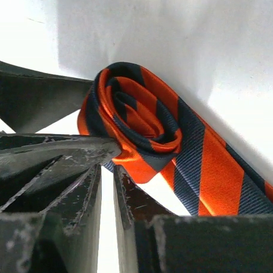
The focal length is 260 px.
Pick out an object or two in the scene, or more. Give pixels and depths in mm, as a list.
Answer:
- small roll (139, 117): 159 mm

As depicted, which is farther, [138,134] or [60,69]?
[60,69]

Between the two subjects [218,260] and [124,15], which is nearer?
[218,260]

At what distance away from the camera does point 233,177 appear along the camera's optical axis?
148mm

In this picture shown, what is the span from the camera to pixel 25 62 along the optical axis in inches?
10.46

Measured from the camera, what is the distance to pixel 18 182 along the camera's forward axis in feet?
0.449

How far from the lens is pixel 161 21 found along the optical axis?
159 millimetres

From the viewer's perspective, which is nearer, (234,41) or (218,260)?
(218,260)

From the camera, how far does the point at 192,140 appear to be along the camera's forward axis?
0.524 feet

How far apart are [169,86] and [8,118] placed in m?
0.124

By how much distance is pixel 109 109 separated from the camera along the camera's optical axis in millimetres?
145

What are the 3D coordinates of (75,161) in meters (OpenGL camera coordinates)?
(-0.035, -0.014, -0.144)

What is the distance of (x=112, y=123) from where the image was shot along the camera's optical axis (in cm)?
14.6

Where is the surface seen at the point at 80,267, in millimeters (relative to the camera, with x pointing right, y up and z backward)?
(-14, -34, -64)

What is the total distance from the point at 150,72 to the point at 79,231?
0.434 ft

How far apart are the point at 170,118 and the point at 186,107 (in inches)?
0.45

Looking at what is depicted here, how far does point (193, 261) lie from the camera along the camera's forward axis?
0.105 feet

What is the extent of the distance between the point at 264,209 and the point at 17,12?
0.273 m
